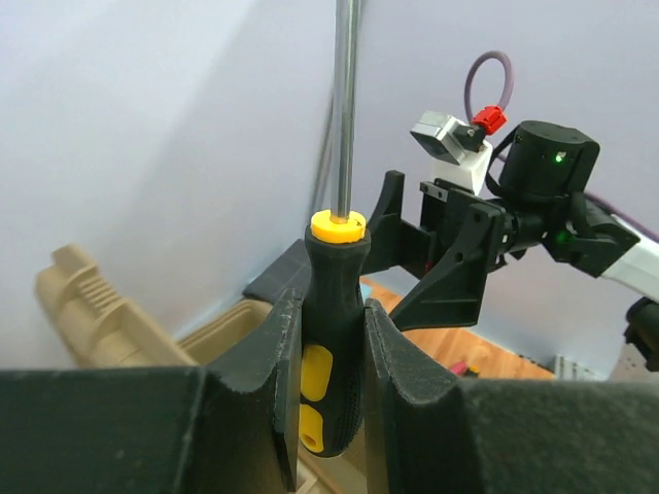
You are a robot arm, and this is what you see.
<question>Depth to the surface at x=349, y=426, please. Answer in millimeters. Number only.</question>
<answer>148</answer>
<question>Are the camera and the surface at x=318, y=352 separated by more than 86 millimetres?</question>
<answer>yes</answer>
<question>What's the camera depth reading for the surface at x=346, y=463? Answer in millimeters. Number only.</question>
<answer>664</answer>
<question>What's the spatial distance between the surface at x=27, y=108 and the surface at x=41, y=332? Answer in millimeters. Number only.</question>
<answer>294</answer>
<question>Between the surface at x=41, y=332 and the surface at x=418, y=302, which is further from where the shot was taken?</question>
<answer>surface at x=41, y=332</answer>
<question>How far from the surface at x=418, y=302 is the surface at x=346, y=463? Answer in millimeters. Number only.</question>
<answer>472</answer>
